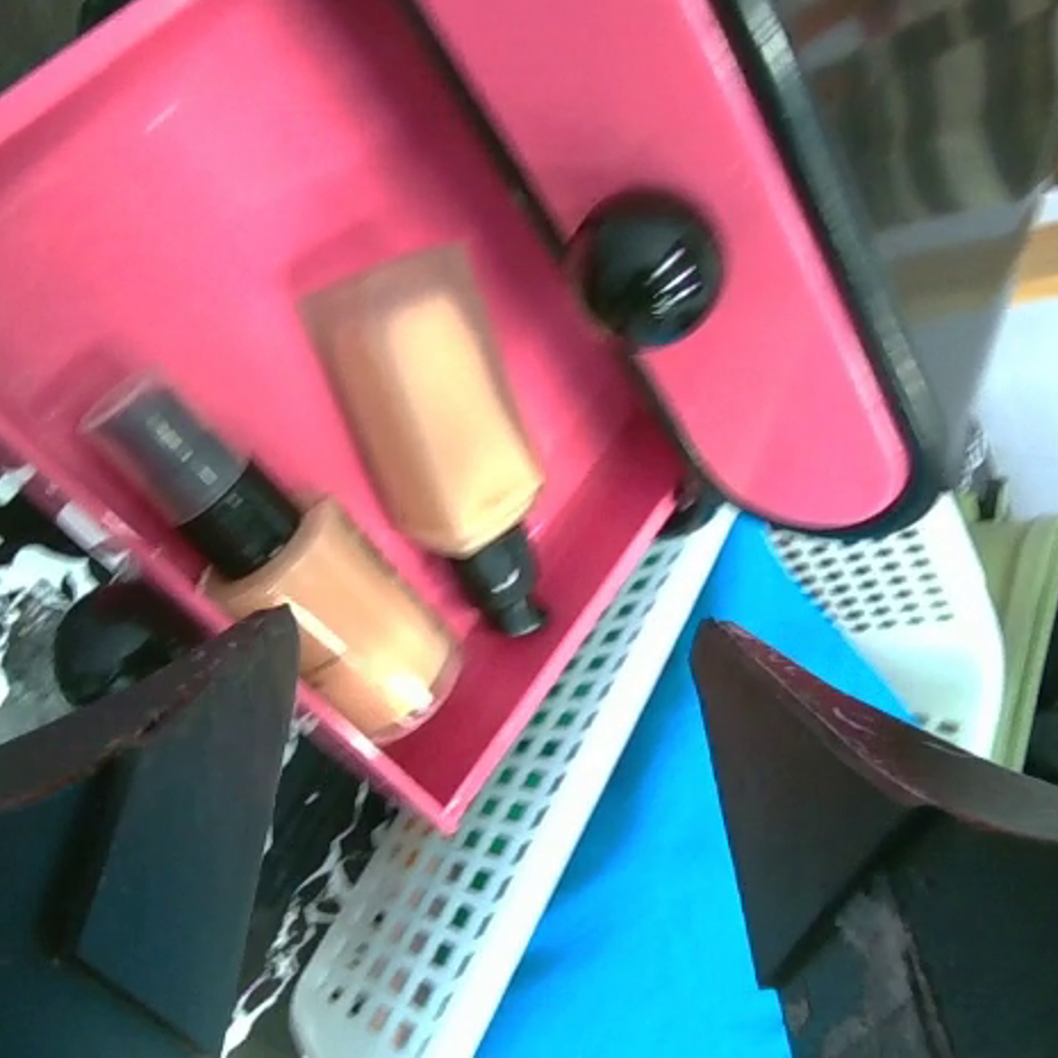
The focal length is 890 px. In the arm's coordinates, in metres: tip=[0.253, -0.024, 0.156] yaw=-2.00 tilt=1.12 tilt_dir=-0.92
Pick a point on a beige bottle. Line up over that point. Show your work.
Beige bottle: at (401, 331)
Where the gripper would land: (329, 618)
Error right in the picture ≈ 0.015 m
Error up in the picture ≈ 0.063 m
Picture right, in the arm's axes = (cos(yaw), sin(yaw)) = (cos(-2.00), sin(-2.00)) = (-0.416, -0.909)
Picture up, in the arm's axes = (-sin(yaw), cos(yaw)) = (0.909, -0.416)
Move = error right * picture right + error up * picture up = 0.015 * (-0.416, -0.909) + 0.063 * (0.909, -0.416) = (0.051, -0.040) m
Goal = tip + move = (0.253, -0.024) + (0.051, -0.040) = (0.304, -0.064) m
Distance to move = sqrt(0.051^2 + (-0.040)^2) = 0.065 m
Lined up before moving (within 0.02 m)? 0.065 >= 0.02, so no
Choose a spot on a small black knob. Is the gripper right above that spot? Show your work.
Small black knob: at (642, 255)
Where the gripper would land: (329, 618)
Error right in the picture ≈ 0.022 m
Error up in the picture ≈ 0.067 m
Picture right, in the arm's axes = (cos(yaw), sin(yaw)) = (cos(-2.00), sin(-2.00)) = (-0.416, -0.909)
Picture up, in the arm's axes = (-sin(yaw), cos(yaw)) = (0.909, -0.416)
Move = error right * picture right + error up * picture up = 0.022 * (-0.416, -0.909) + 0.067 * (0.909, -0.416) = (0.052, -0.048) m
Goal = tip + move = (0.253, -0.024) + (0.052, -0.048) = (0.305, -0.072) m
Distance to move = sqrt(0.052^2 + (-0.048)^2) = 0.071 m
Lined up (within 0.02 m)? 0.071 >= 0.02, so no
